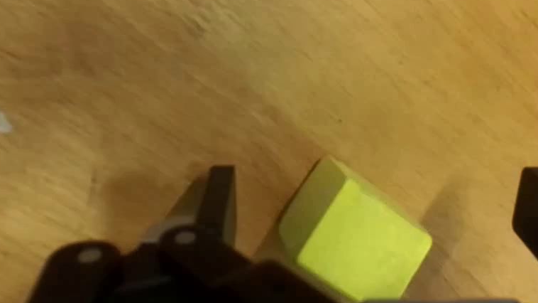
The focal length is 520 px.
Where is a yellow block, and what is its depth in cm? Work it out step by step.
Location: (355, 243)
Opposite edges: (295, 196), (411, 277)
Size in pixels = sqrt((411 - 295)**2 + (277 - 196)**2) = 141 px
Real size ~ 4.6 cm
Distance from the camera = focal length * real size / size in pixels = 520 * 4.6 / 141 = 17.0 cm
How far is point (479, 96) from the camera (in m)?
0.202
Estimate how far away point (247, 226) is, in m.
0.180
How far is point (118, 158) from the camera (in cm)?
16.7
